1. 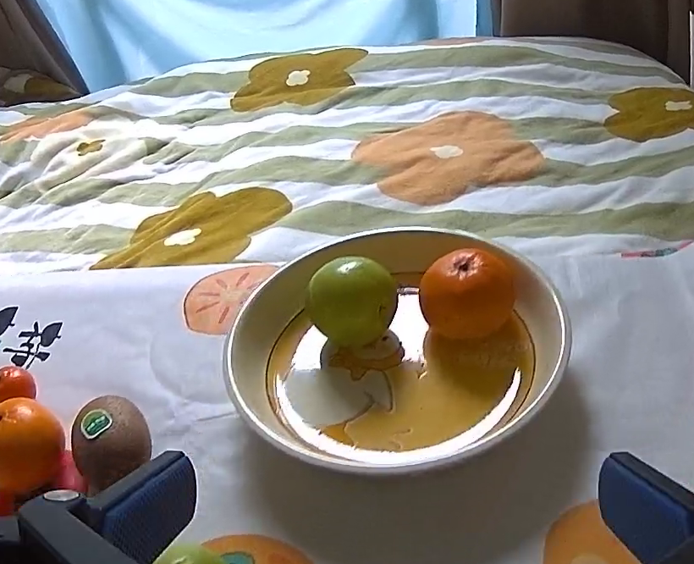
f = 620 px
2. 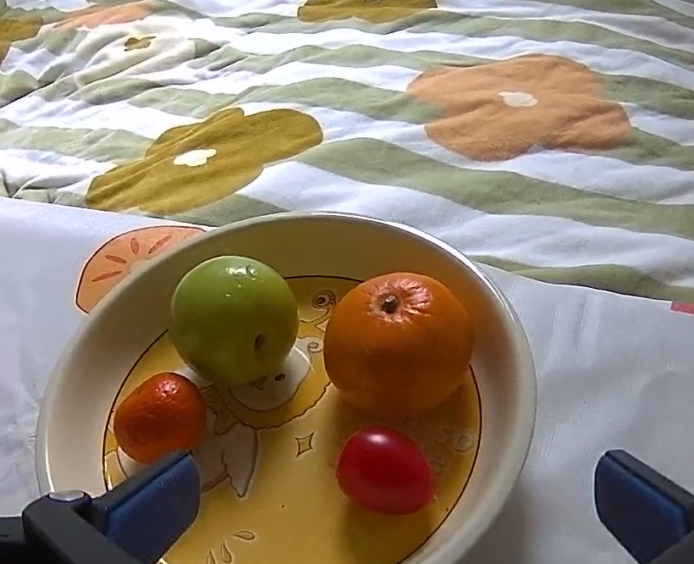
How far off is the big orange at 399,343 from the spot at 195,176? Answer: 56.4 cm
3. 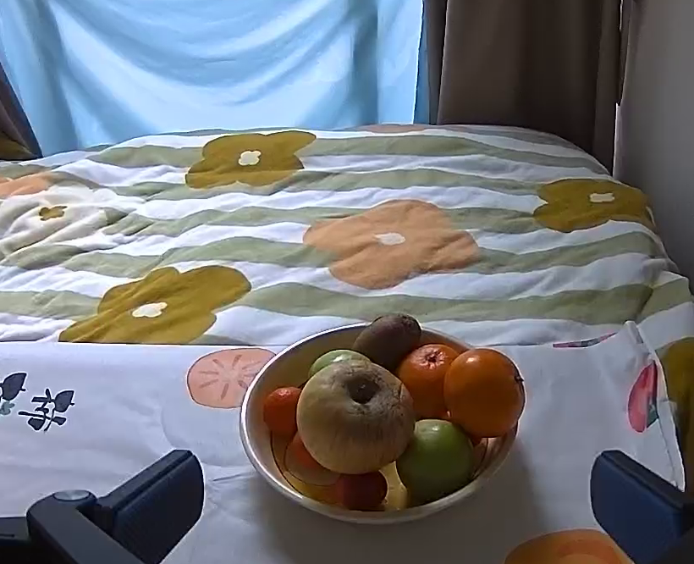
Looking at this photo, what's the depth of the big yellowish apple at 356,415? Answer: 36.8 cm
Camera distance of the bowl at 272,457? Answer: 44.3 cm
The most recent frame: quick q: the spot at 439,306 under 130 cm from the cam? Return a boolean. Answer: True
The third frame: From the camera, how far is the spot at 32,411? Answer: 50.8 cm
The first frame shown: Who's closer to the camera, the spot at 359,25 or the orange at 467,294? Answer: The orange at 467,294
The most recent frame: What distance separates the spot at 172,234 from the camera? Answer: 115.9 cm
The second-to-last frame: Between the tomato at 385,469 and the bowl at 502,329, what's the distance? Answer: 7.4 cm
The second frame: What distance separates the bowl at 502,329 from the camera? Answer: 24.2 cm
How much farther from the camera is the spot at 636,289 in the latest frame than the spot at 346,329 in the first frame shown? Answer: 50.6 cm
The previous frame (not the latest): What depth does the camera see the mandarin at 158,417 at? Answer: 22.9 cm
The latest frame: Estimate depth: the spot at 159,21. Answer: 163.1 cm
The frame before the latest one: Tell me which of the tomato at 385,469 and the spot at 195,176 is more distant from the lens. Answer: The spot at 195,176
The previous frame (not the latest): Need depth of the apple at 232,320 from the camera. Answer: 24.9 cm
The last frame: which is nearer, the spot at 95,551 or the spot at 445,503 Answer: The spot at 95,551
